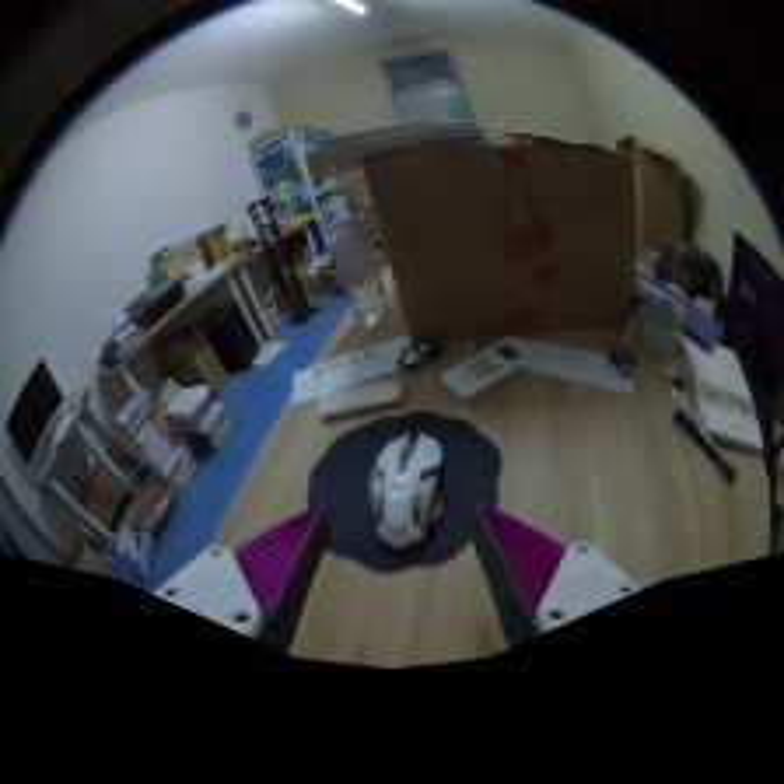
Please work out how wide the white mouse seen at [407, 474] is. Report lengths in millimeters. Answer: The span of the white mouse seen at [407, 474] from edge to edge is 62 mm.
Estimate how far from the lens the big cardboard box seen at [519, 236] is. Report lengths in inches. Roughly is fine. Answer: The camera is separated from the big cardboard box seen at [519, 236] by 14 in.
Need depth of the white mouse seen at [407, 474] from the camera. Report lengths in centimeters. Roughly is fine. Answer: From the viewpoint of this photo, the white mouse seen at [407, 474] is 28 cm away.
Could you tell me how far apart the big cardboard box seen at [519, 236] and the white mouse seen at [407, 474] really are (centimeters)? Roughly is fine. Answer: Straight-line distance, the big cardboard box seen at [519, 236] to the white mouse seen at [407, 474]: 34 cm.
